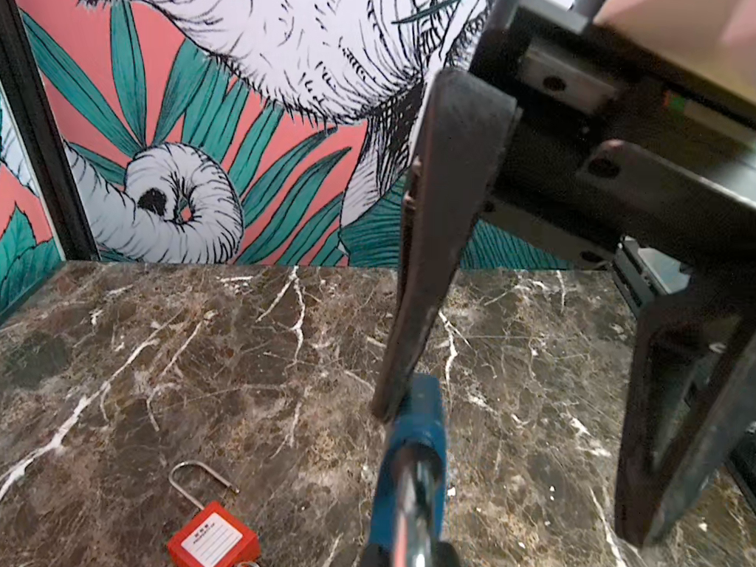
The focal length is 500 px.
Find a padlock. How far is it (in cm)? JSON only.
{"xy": [215, 548], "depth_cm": 32.6}
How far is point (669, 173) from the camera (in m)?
0.11
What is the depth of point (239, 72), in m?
0.61
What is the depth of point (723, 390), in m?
0.12
